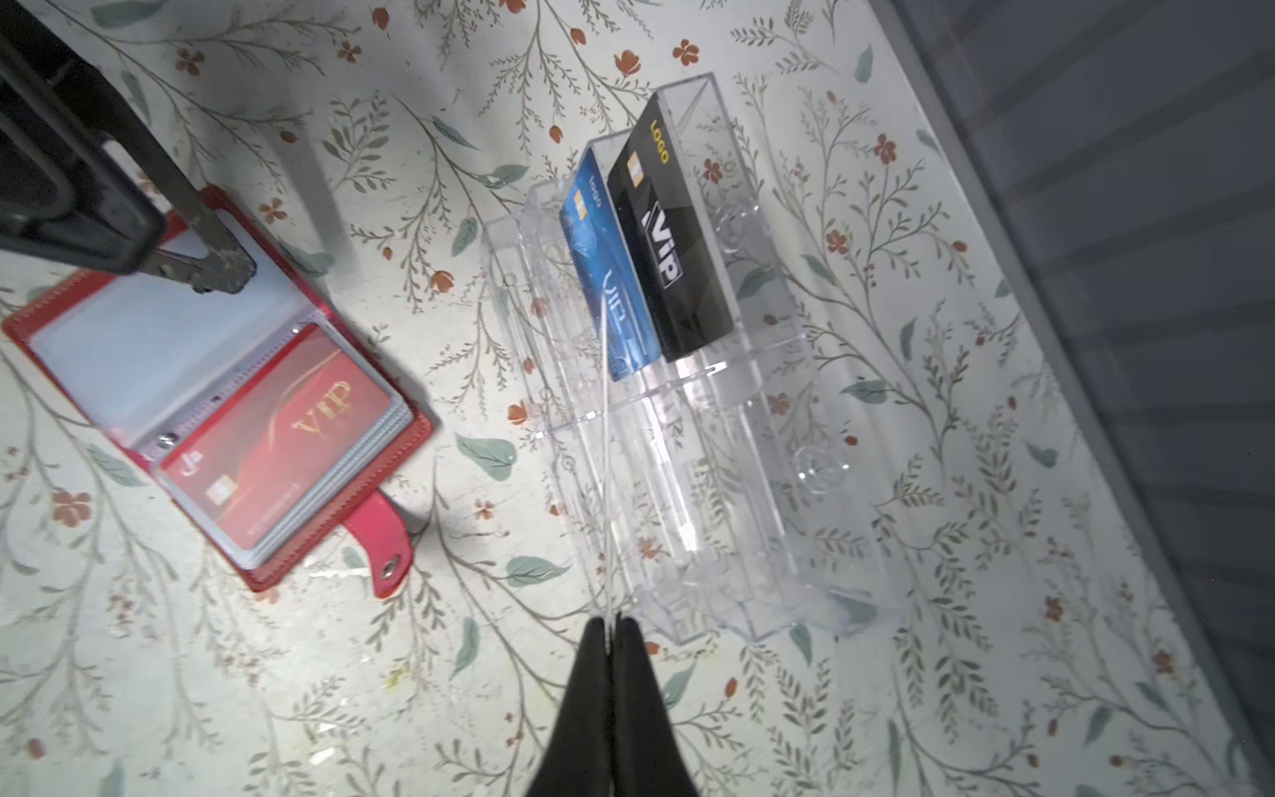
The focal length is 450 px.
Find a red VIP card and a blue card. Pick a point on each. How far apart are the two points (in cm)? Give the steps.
Red VIP card: at (275, 441), depth ≈ 20.5 cm
Blue card: at (605, 275), depth ≈ 19.9 cm
Offset across the image ≈ 16.7 cm
Depth offset = 20.5 - 19.9 = 0.6 cm
Distance = √(offset across the image² + depth offset²) = √(16.7² + 0.6²) = 16.7 cm
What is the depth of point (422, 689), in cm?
21.8
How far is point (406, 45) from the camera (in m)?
0.250
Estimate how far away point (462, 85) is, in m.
0.253
